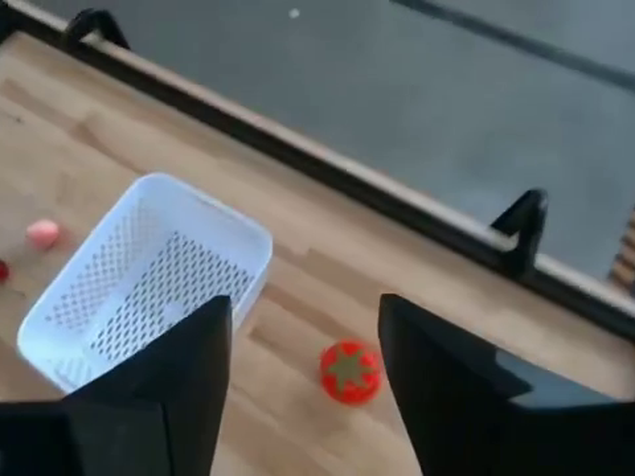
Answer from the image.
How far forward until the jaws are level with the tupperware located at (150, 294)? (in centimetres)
Along the tool axis, the tupperware located at (150, 294) sits beyond the tool tip by 30.0 centimetres.
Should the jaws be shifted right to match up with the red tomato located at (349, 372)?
yes
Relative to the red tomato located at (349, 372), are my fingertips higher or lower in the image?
The fingertips are higher in the image.
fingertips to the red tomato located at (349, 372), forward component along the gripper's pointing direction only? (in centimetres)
Along the tool axis, the red tomato located at (349, 372) sits beyond the tool tip by 20.7 centimetres.
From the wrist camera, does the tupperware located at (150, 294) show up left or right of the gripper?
The tupperware located at (150, 294) is positioned to the gripper's left.
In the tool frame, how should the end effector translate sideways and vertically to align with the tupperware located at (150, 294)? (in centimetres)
The alignment correction needed for the tupperware located at (150, 294) in the tool frame is 13.5 centimetres left and 15.3 centimetres down.
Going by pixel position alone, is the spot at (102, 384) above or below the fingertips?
The spot at (102, 384) appears below the fingertips in the picture.
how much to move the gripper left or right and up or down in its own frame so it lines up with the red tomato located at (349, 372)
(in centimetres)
Aligning the claw with the red tomato located at (349, 372) in the end effector's frame takes 5.7 centimetres right and 17.8 centimetres down.
